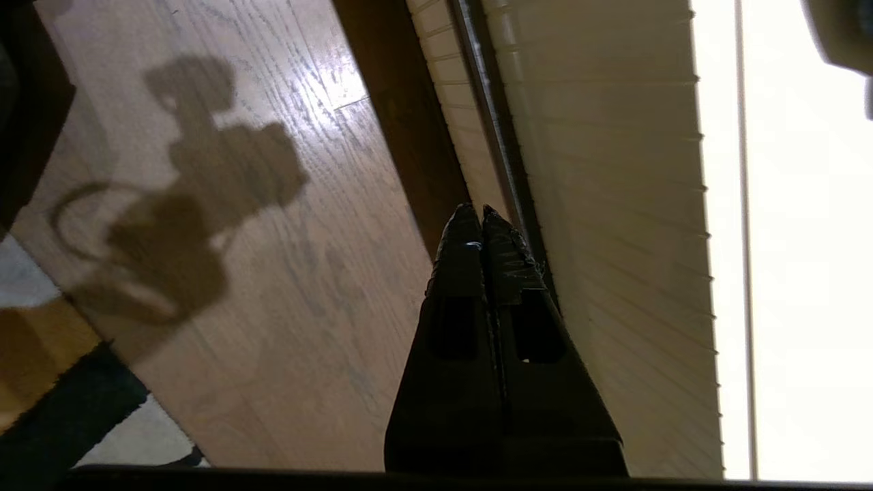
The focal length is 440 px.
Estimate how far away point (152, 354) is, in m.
0.55
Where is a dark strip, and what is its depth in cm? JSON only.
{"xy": [98, 393], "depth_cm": 53.8}
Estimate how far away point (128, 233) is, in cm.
49.5
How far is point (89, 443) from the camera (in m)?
0.55
